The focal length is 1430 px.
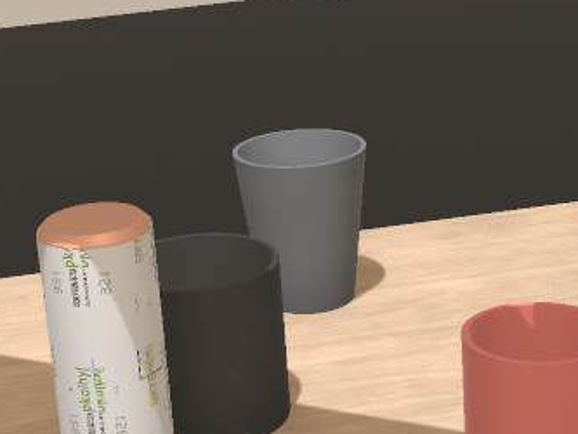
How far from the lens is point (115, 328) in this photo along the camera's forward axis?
636mm

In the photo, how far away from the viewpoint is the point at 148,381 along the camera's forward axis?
652mm

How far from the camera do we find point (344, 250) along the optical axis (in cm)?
85.8

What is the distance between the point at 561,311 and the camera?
0.655 metres

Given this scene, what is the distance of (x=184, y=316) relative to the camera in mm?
690

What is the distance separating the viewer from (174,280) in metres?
0.765

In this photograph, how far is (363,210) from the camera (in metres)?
2.936

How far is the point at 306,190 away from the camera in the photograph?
830 mm
